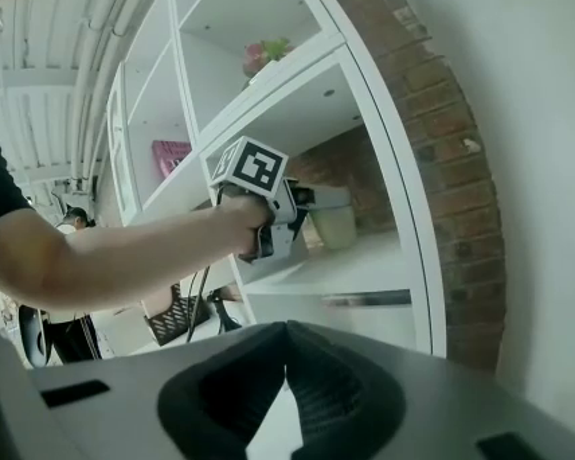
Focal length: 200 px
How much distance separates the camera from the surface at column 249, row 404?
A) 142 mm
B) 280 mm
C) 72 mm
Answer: C)
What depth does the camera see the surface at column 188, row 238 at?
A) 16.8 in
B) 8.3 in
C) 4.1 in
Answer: B)
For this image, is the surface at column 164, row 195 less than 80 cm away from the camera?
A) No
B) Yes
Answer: B)
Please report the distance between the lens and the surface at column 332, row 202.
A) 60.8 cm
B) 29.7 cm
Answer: B)
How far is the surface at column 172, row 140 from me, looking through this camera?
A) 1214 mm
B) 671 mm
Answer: B)
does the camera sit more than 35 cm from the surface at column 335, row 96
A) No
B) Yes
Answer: A)
